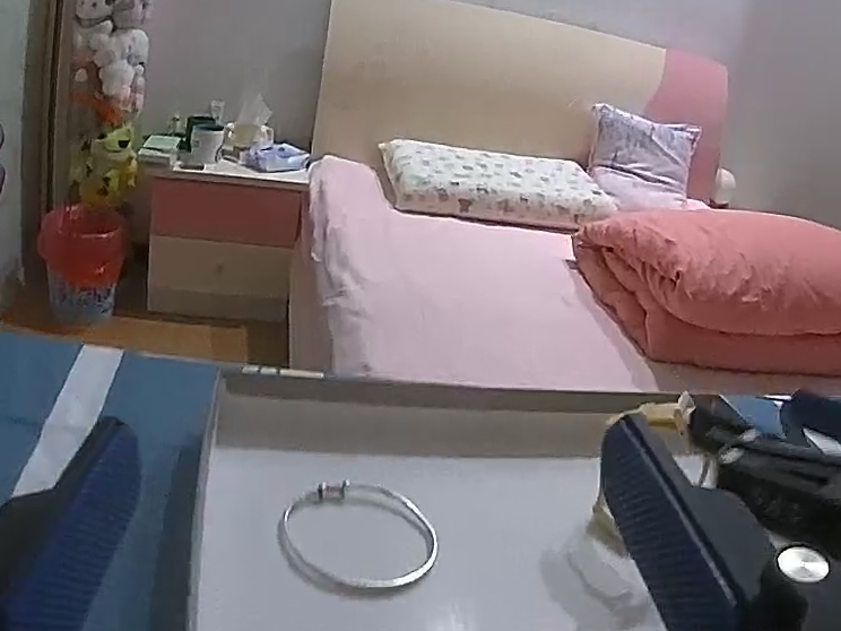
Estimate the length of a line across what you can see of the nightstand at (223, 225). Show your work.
Actual size ~ 46.9 cm
Opposite edges: (215, 318), (230, 162)
Apparent size = sqrt((230 - 215)**2 + (318 - 162)**2) = 157 px
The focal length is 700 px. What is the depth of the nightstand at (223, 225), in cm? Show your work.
Depth = focal length * actual size / apparent size = 700 * 46.9 / 157 = 209.1 cm
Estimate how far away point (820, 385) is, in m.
1.217
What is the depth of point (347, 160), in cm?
220.5
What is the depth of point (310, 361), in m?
1.402
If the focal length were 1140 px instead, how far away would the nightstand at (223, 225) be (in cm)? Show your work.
Depth = focal length * actual size / apparent size = 1140 * 46.9 / 157 = 340.5 cm
